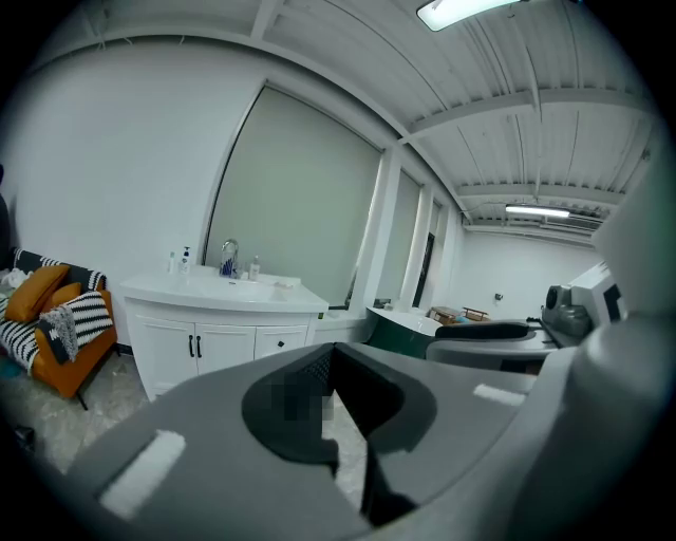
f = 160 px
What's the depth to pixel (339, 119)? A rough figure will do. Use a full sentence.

The z-distance from the camera to pixel (339, 119) is 136 cm.

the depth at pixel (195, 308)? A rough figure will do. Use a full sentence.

From the lens, pixel (195, 308) is about 53 cm away.

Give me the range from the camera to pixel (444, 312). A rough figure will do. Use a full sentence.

Looking through the camera, pixel (444, 312) is about 253 cm away.

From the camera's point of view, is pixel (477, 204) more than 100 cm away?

yes

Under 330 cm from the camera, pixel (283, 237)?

yes

